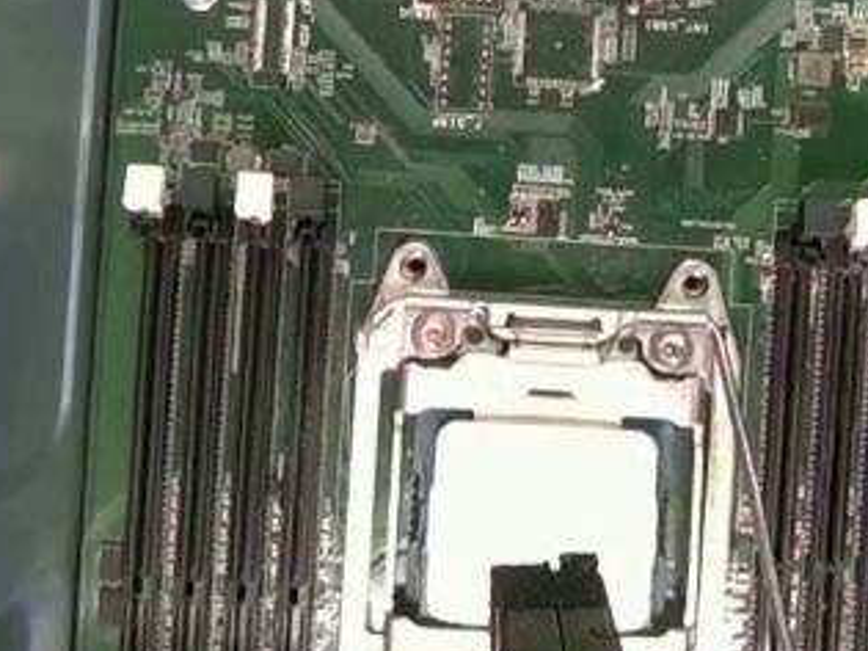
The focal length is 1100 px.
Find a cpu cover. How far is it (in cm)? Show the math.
Pixel: (538, 359)
Edge pixels: (348, 478), (761, 492)
Apparent span = √((761 - 348)² + (492 - 478)²) = 413 px
True span ≈ 8.1 cm
Distance from the camera = focal length × true span / apparent span = 1100 × 8.1 / 413 = 21.6 cm
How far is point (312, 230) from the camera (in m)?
0.203
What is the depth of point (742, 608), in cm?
21.5
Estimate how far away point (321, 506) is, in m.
0.215
